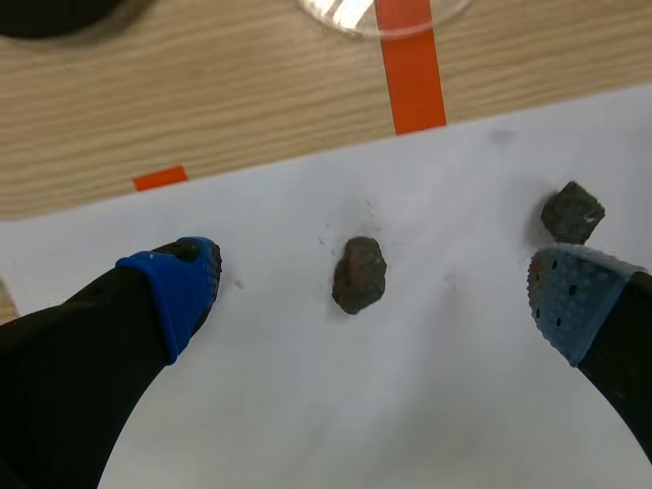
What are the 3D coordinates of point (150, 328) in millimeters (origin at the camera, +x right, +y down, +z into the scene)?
(-41, 17, 90)

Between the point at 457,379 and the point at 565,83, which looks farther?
the point at 457,379

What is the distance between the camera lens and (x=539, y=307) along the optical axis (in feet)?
0.354

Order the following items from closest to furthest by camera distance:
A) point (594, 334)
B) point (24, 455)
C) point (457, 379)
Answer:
point (24, 455) → point (594, 334) → point (457, 379)

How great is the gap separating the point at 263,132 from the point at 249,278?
0.058m

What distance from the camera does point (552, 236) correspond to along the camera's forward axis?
0.549ft

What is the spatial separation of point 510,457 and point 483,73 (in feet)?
0.575

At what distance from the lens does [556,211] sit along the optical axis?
150 mm

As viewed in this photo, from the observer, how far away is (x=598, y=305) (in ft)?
0.276

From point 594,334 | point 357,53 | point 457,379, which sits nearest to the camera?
point 594,334

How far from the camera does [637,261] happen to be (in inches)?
6.80

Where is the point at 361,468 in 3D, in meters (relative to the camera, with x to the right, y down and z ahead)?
(0.015, 0.102, 0.188)

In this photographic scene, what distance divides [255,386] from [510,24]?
177 millimetres

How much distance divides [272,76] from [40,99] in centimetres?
8.4

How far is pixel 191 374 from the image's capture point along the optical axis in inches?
6.73

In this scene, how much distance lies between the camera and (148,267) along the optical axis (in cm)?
8.9

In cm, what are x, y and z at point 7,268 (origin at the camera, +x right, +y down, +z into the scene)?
(-12.6, 0.6, 15.5)

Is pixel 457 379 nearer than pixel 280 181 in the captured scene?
No

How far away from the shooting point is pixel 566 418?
0.620ft

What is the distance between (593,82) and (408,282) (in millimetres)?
107

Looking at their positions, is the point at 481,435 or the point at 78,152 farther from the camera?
the point at 481,435

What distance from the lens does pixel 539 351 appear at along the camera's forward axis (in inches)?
7.08

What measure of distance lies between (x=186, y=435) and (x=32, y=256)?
0.099 meters
